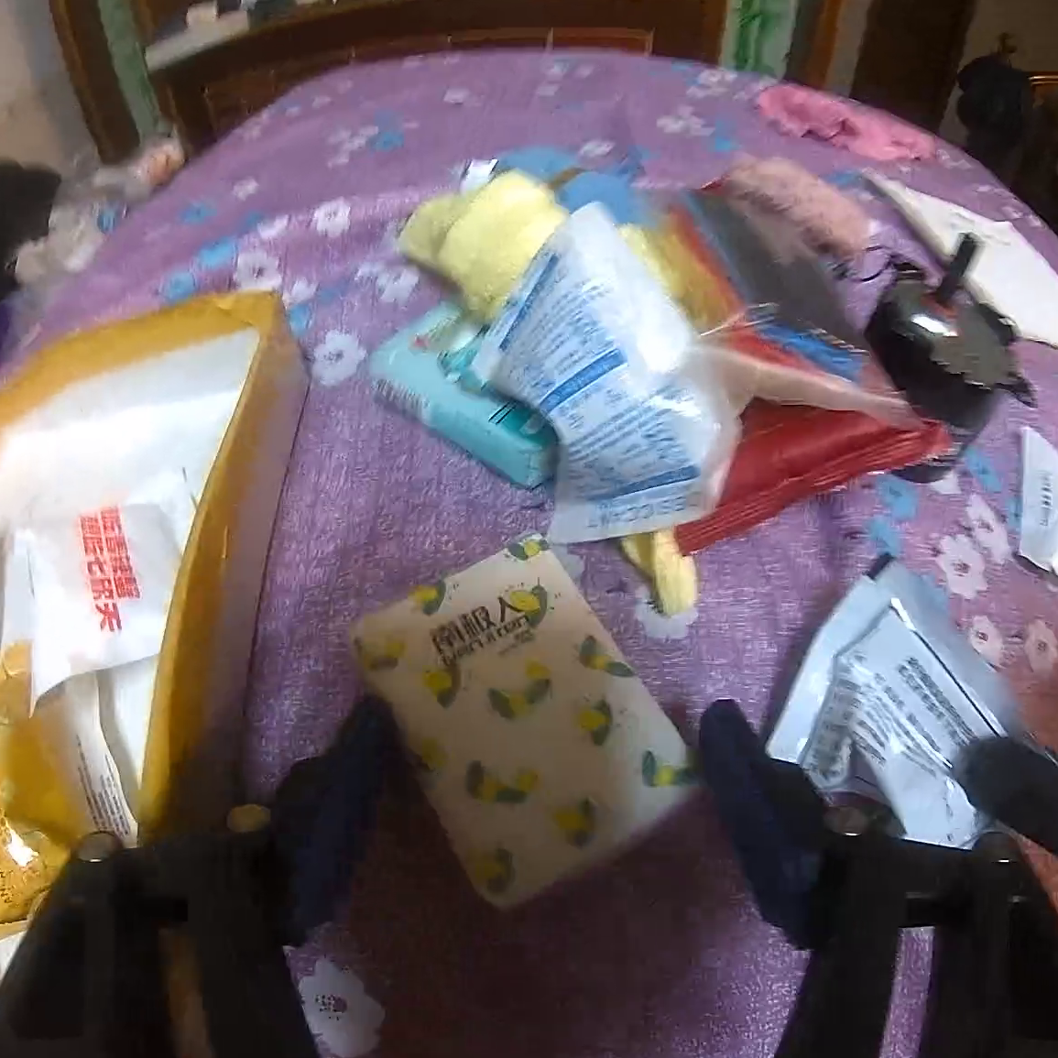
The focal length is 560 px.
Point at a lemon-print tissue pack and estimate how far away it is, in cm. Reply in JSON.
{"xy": [546, 758], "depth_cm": 10.9}
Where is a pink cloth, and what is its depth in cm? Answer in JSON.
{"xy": [801, 108], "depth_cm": 36.6}
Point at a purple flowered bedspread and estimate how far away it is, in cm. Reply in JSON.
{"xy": [638, 989], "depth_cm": 10.1}
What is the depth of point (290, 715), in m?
0.133
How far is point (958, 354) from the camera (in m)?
0.135
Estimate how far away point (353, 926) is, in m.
0.108
